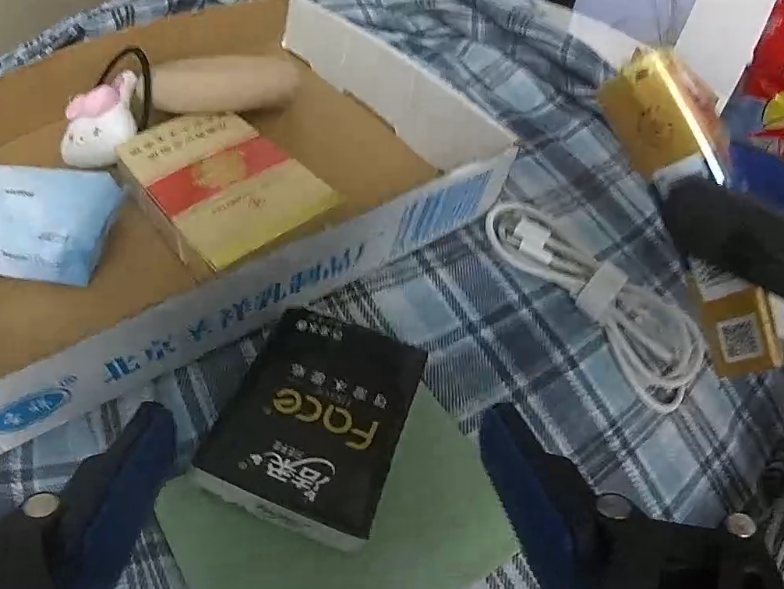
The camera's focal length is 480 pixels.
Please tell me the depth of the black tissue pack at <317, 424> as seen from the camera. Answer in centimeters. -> Roughly 12.0 centimeters.
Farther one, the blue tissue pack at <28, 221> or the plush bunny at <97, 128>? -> The plush bunny.
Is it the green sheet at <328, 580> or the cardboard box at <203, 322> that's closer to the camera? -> The green sheet.
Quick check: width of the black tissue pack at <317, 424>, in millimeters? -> Roughly 46 millimeters.
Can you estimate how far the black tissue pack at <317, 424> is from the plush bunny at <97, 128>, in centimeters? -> Roughly 15.9 centimeters.
